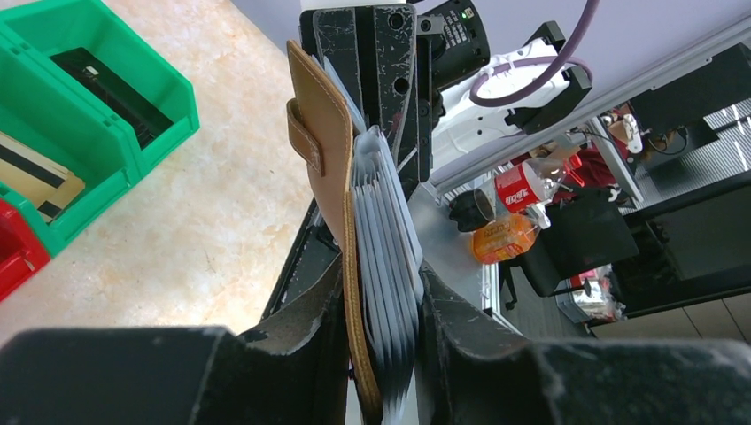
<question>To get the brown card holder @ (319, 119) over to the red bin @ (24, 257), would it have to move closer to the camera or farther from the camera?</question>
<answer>Farther</answer>
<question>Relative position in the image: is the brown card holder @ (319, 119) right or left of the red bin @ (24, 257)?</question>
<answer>Right</answer>
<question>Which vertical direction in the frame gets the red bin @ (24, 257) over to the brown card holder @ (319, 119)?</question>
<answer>Up</answer>
